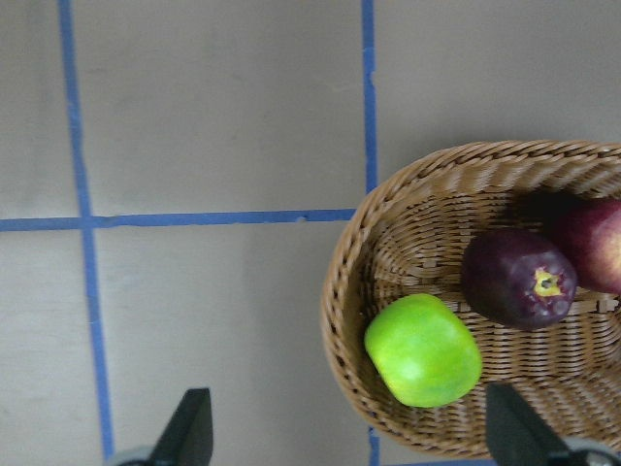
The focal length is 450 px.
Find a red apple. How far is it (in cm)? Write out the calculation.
Position in the image: (587, 233)
Endpoints: (585, 201), (585, 287)
Size in pixels = 287 - 201 = 86 px
Real size ~ 6.8 cm
Depth = focal length * real size / size in pixels = 450 * 6.8 / 86 = 35.6 cm
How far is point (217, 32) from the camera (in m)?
0.359
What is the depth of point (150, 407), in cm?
39.7
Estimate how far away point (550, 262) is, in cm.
31.4
